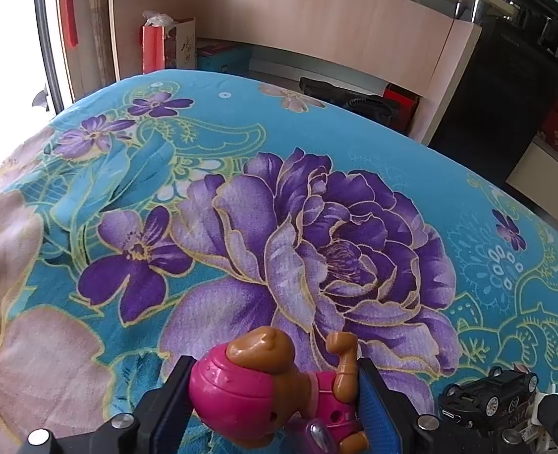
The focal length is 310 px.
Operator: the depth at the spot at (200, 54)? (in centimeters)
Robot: 119.5 cm
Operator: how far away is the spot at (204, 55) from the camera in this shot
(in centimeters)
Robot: 119.8 cm
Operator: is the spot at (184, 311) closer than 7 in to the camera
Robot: Yep
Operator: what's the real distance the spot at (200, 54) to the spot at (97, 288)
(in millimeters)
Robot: 1361 mm
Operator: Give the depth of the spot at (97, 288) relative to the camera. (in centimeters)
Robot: 14.1 cm
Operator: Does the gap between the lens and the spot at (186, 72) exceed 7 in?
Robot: Yep
